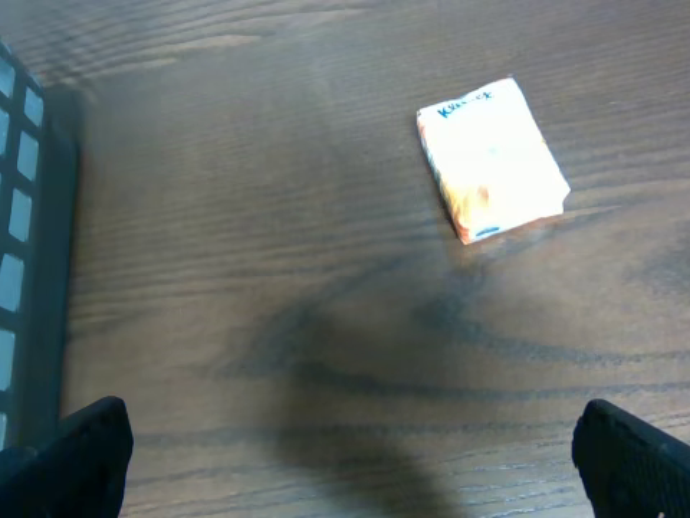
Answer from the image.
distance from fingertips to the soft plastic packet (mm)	165
